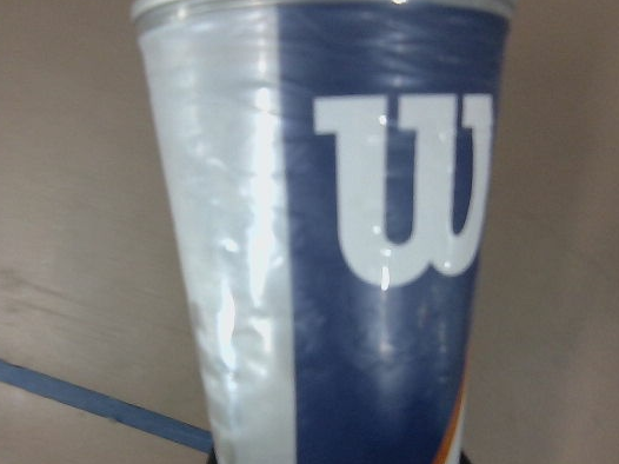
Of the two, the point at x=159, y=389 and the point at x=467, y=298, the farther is the point at x=159, y=389.
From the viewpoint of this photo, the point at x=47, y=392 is two hundred twenty-eight millimetres away.
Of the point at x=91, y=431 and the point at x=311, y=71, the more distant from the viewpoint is the point at x=91, y=431.
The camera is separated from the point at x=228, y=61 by eighty-three millimetres.
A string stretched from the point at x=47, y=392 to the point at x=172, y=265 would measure eighty millimetres.
